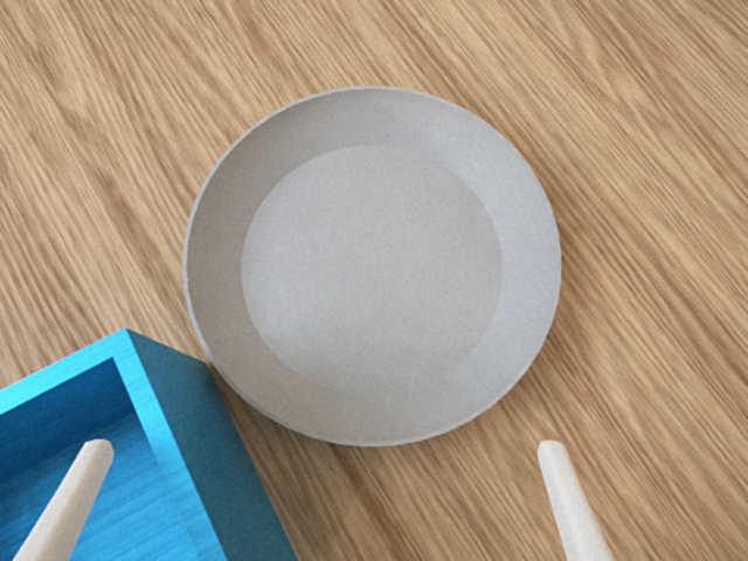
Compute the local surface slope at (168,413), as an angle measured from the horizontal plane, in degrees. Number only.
89
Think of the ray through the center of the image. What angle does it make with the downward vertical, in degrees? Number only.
16
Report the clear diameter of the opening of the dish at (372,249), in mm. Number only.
142
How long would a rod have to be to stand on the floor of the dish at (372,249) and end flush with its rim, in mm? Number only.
17
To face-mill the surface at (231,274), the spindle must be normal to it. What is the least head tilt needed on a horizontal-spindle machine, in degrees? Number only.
53
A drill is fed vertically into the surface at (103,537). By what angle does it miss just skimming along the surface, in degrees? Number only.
90
